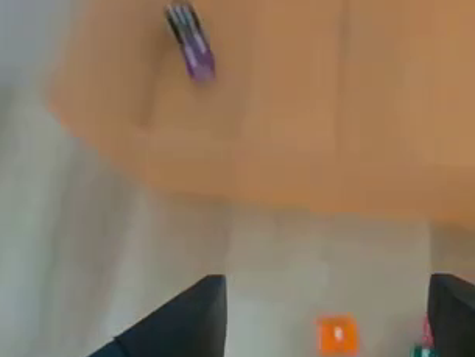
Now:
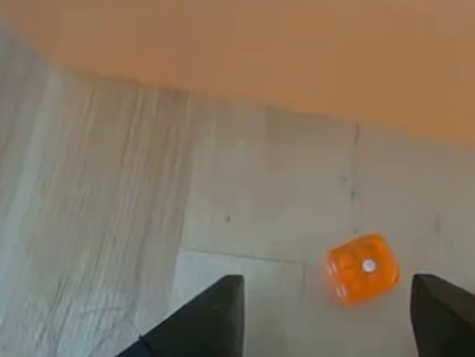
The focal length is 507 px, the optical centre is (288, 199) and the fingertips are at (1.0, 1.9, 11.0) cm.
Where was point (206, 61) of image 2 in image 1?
[238, 186]
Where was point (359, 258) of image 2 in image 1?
[333, 327]
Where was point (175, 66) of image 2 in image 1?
[220, 188]
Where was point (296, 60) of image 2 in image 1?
[289, 186]
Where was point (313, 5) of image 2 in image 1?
[294, 169]
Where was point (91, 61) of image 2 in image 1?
[169, 184]
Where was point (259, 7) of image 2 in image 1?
[267, 169]
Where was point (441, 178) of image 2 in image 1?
[386, 244]
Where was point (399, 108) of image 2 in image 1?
[354, 203]
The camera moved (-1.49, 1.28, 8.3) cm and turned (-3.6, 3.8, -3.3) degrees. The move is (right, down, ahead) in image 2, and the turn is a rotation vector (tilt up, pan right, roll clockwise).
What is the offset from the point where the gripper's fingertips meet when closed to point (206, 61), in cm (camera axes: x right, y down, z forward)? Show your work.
In image 1: (238, 186)
Lens distortion: small
Without the rotation = (238, 186) rotated by (3.6, -3.8, 3.3) degrees = (205, 150)
Shift in y = 150 - 61 = 89 px
Pixels from centre = 150 - 199 = -49 px
Depth = (focal length · move down - pixels from centre · move ahead) / shift = (507 · 1.28 - (-49) · 8.3) / 89 = (648.96 - (-406.7)) / 89 = 1055.66 / 89 = 11.9 cm
Right of the camera = (x - centre x) · depth / focal length = (206 - 288) · 11.9 / 507 = -1.9 cm
Down from the camera = (y - centre y) · depth / focal length = (61 - 199) · 11.9 / 507 = -3.2 cm
Offset = (right, down, depth) - fingertips = (-1.9, -3.2, 11.9) - (1.0, 1.9, 11.0) = (-2.9, -5.1, 0.9) cm
Would closing now pinch that exact spot? no
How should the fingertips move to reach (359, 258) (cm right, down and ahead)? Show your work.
In image 1: (333, 327)
Lens distortion: small
Without the rotation = (333, 327) rotated by (3.6, -3.8, 3.3) degrees = (292, 295)
Shift in x = 292 - 359 = -67 px
Pixels from centre = 292 - 288 = 4 px
Depth = (focal length · move right - pixels from centre · move ahead) / shift = (507 · (-1.49) - 4 · 8.3) / (-67) = (-755.43 - 33.2) / (-67) = -788.63 / (-67) = 11.8 cm
Right of the camera = (x - centre x) · depth / focal length = (359 - 288) · 11.8 / 507 = 1.7 cm
Down from the camera = (y - centre y) · depth / focal length = (258 - 199) · 11.8 / 507 = 1.4 cm
Offset = (right, down, depth) - fingertips = (1.7, 1.4, 11.8) - (1.0, 1.9, 11.0) = (0.7, -0.5, 0.8) cm
Would closing now pinch that exact spot? maybe
